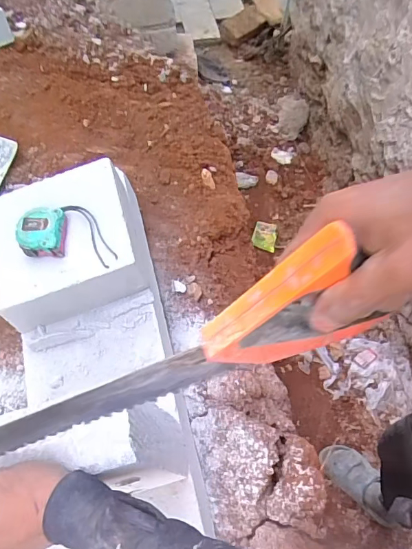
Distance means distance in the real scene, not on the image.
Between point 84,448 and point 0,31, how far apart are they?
3.829 ft

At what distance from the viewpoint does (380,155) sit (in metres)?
1.296

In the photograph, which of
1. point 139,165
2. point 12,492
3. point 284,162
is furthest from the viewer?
point 284,162

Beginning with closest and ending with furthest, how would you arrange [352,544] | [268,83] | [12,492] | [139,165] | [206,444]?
[12,492]
[206,444]
[139,165]
[352,544]
[268,83]

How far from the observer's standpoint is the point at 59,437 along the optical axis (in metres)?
0.359

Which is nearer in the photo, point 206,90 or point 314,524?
point 314,524

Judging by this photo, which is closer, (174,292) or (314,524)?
(314,524)

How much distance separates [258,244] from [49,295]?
1110mm

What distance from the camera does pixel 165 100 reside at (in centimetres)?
116.5

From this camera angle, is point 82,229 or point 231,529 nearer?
point 231,529

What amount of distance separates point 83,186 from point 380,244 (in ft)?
1.715

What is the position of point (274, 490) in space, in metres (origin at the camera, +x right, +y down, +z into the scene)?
(0.091, 0.288, 0.553)

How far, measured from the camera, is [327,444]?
1267 millimetres

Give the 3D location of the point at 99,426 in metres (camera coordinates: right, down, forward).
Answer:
(-0.089, 0.128, 0.353)

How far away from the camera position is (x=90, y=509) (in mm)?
296

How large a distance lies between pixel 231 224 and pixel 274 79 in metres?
1.378

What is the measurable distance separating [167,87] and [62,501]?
3.898ft

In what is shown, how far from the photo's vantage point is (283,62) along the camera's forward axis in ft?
6.794

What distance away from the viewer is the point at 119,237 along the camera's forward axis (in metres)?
0.611

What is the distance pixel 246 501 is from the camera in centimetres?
54.8

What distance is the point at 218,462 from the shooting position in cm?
58.4

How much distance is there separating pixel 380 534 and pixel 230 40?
2.054 m

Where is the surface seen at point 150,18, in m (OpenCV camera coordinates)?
(-0.189, -0.853, 1.649)
